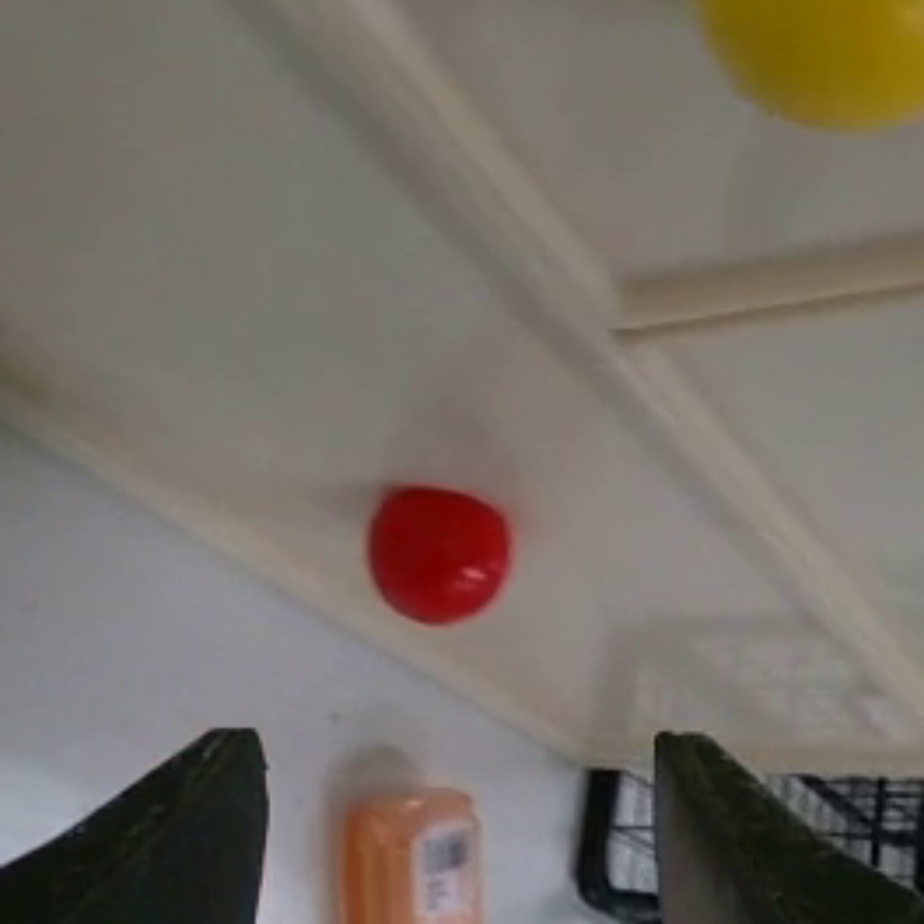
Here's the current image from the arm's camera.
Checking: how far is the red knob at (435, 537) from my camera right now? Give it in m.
Somewhere near 0.173 m.
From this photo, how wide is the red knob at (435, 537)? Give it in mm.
Somewhere near 18 mm.
